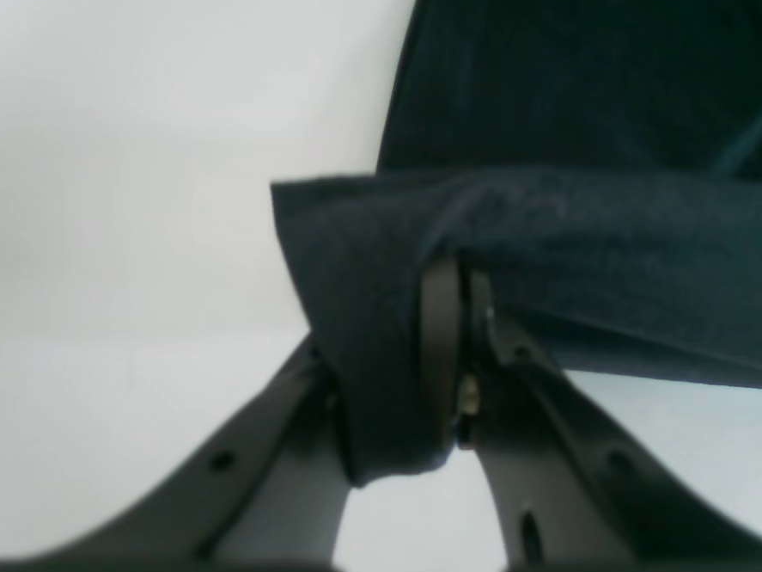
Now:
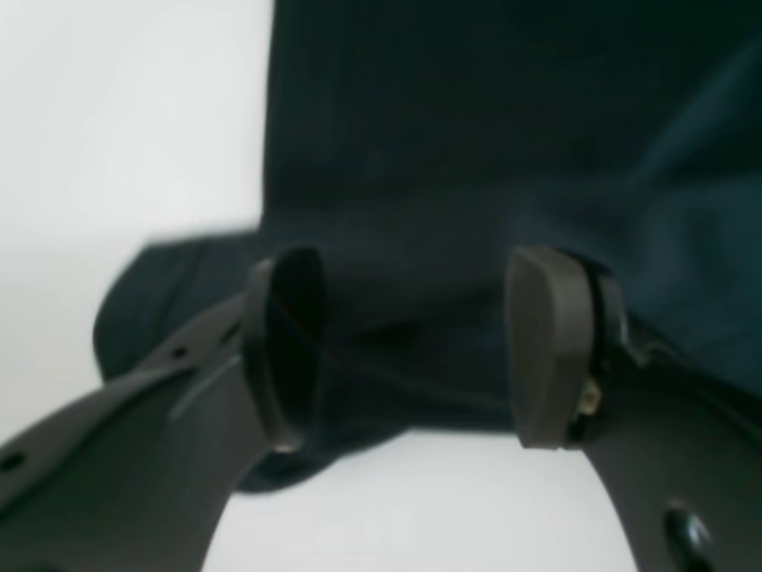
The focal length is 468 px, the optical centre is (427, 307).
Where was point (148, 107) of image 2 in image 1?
[273, 36]
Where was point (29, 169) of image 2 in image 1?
[111, 60]
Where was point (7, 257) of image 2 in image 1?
[54, 150]
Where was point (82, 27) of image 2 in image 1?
out of view
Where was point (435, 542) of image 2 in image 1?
[471, 501]
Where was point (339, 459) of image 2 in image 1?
hidden
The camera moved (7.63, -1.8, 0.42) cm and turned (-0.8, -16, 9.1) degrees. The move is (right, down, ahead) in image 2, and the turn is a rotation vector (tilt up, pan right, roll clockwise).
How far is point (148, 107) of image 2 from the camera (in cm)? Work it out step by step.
Match in image 1: (273, 36)
Lens distortion: small
Corrected for the turn = (273, 36) rotated by (0.8, 16, -9.1) degrees = (369, 60)
Disparity in x = 369 − 148 = 221 px
Pixels from centre = 369 − 427 = -58 px
Depth = (focal length × move right − pixels from centre × move ahead) ÷ disparity = (468 × 7.63 − (-58) × 0.42) ÷ 221 = (3570.84 − (-24.36)) ÷ 221 = 3595.2 ÷ 221 = 16.3 cm
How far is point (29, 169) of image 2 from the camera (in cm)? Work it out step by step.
Match in image 1: (111, 60)
Lens distortion: small
Corrected for the turn = (111, 60) rotated by (0.8, 16, -9.1) degrees = (244, 123)
Disparity in x = 244 − 29 = 215 px
Pixels from centre = 244 − 427 = -183 px
Depth = (focal length × move right − pixels from centre × move ahead) ÷ disparity = (468 × 7.63 − (-183) × 0.42) ÷ 215 = (3570.84 − (-76.86)) ÷ 215 = 3647.7 ÷ 215 = 17.0 cm
